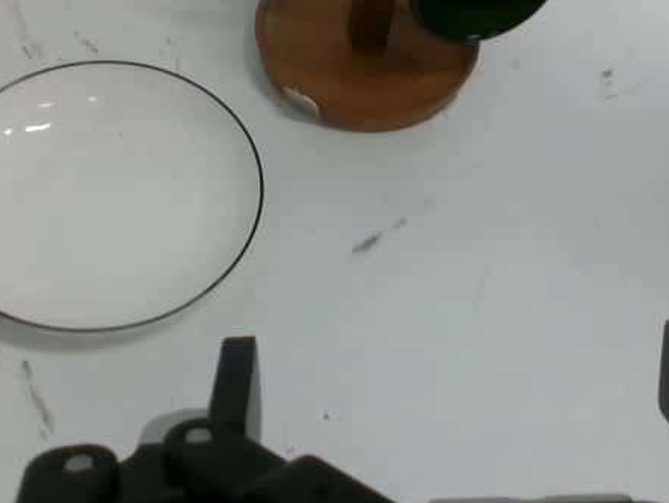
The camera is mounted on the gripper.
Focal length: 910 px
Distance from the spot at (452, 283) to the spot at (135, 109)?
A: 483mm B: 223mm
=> B
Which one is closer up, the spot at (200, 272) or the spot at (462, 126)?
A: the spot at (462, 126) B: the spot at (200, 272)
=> B
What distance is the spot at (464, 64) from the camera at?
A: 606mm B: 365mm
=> A
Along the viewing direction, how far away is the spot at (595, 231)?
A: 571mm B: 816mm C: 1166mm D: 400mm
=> A
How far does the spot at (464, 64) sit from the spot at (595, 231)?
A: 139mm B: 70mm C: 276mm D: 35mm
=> A
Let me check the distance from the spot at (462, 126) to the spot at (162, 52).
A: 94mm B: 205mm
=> B
